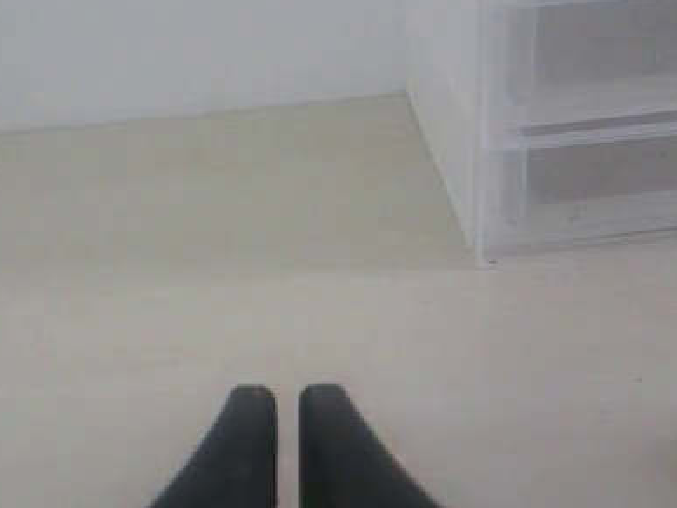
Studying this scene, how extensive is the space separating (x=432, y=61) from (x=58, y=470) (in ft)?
1.085

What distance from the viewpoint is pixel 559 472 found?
353mm

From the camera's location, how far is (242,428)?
10.1 centimetres

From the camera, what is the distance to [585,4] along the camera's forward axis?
1.348 ft

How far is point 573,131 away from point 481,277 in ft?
0.295

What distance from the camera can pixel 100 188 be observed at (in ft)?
1.925

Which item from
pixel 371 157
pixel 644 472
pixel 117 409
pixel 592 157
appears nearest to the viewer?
pixel 644 472

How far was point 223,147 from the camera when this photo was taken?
63.0cm

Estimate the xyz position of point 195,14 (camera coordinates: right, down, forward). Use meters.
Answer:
(-0.105, -0.177, 0.628)

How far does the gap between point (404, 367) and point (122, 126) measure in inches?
14.45

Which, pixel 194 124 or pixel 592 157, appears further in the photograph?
pixel 194 124

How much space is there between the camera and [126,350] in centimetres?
43.4

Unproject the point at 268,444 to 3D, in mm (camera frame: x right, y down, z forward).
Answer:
(-8, 21, 96)

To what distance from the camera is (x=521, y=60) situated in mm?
423

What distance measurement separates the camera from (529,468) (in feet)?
1.167

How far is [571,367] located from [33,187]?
0.388 m

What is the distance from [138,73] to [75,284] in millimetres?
224

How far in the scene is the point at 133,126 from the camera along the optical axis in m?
0.673

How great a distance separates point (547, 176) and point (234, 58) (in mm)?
289

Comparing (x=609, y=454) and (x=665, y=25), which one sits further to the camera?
(x=665, y=25)

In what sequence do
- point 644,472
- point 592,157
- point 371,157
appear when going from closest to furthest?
1. point 644,472
2. point 592,157
3. point 371,157

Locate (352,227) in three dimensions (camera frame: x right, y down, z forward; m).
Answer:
(0.008, -0.017, 0.524)
